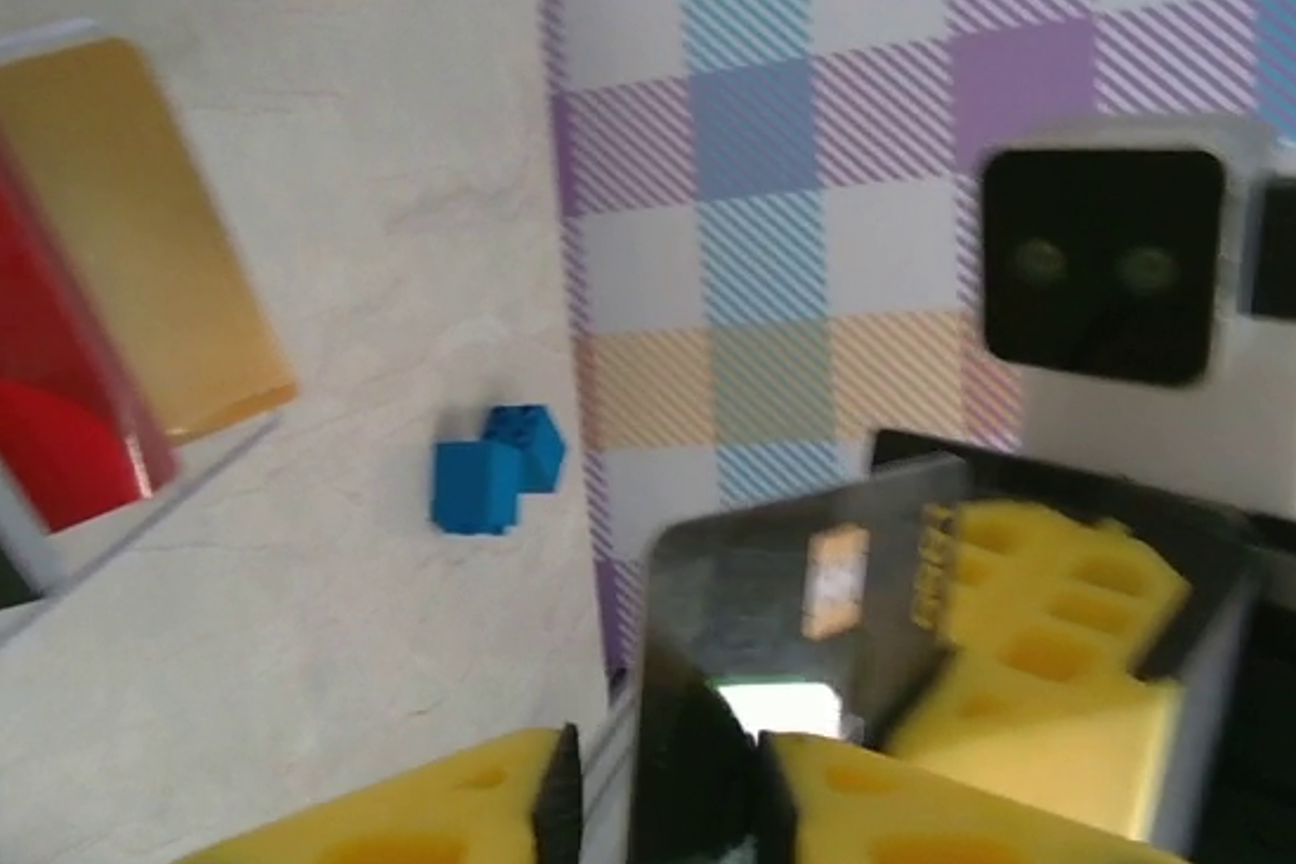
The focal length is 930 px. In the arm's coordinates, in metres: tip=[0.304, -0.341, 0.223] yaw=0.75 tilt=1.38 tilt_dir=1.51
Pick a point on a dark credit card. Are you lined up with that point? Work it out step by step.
Dark credit card: pixel (732, 612)
Going straight down, the gripper lands at: (667, 778)
Error right in the image ≈ -0.007 m (measured parallel to the ground, though from here the point appears right of the landing spot)
Error up in the image ≈ 0.016 m
Image right, in the arm's axes = (cos(yaw), sin(yaw)) = (cos(0.75), sin(0.75)) = (0.732, 0.682)
Image up, in the arm's axes = (-sin(yaw), cos(yaw)) = (-0.682, 0.732)
Move = error right × image right + error up × image up = -0.007 × (0.732, 0.682) + 0.016 × (-0.682, 0.732) = (-0.016, 0.007) m
Goal = tip + move = (0.304, -0.341) + (-0.016, 0.007) = (0.288, -0.334) m
Distance to move = √((-0.016)² + 0.007²) = 0.017 m
Lined up (within 0.02 m)? 0.017 < 0.02, so yes
